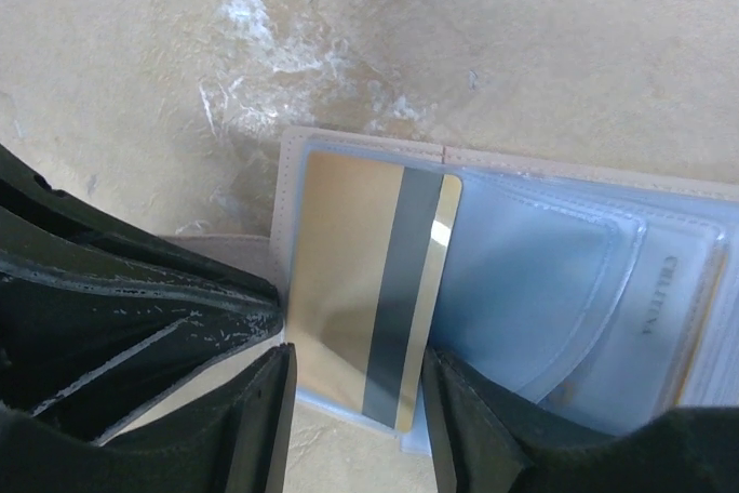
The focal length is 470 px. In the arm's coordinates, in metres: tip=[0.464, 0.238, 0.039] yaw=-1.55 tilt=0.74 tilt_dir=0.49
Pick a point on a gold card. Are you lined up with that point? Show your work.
Gold card: pixel (377, 205)
Going straight down, the gripper lands at: (373, 327)
Error right in the picture: about 0.000 m
Error up in the picture: about 0.041 m
Picture right, in the arm's axes = (cos(yaw), sin(yaw)) = (cos(-1.55), sin(-1.55)) = (0.021, -1.000)
Picture up, in the arm's axes = (-sin(yaw), cos(yaw)) = (1.000, 0.021)
Move = error right * picture right + error up * picture up = 0.000 * (0.021, -1.000) + 0.041 * (1.000, 0.021) = (0.041, 0.001) m
Goal = tip + move = (0.464, 0.238) + (0.041, 0.001) = (0.505, 0.239) m
Distance to move = sqrt(0.041^2 + 0.001^2) = 0.041 m
Lined up (within 0.02 m)? 0.041 >= 0.02, so no
